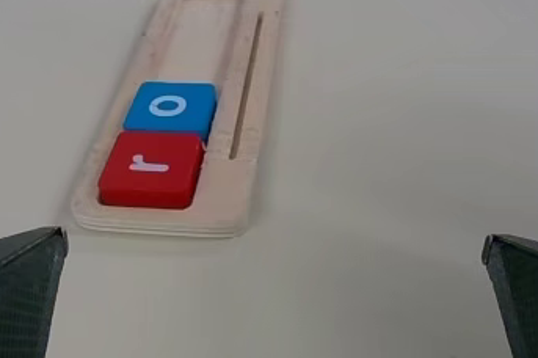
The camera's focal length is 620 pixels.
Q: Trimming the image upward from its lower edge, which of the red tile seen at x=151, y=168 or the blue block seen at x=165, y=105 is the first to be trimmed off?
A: the red tile
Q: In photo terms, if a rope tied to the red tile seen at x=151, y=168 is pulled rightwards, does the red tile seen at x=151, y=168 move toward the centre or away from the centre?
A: toward the centre
